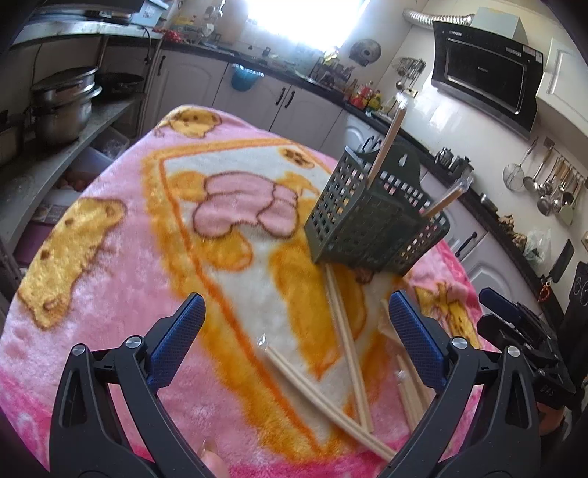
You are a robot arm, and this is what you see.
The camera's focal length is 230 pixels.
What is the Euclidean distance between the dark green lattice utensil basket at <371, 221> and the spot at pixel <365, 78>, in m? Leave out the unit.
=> 2.111
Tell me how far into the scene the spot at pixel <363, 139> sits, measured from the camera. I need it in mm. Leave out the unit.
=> 1221
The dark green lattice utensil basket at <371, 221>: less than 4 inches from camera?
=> No
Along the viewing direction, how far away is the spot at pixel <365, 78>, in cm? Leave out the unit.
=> 167.0
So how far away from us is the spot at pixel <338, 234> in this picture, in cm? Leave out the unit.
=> 24.5
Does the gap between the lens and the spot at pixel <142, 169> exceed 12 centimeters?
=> Yes
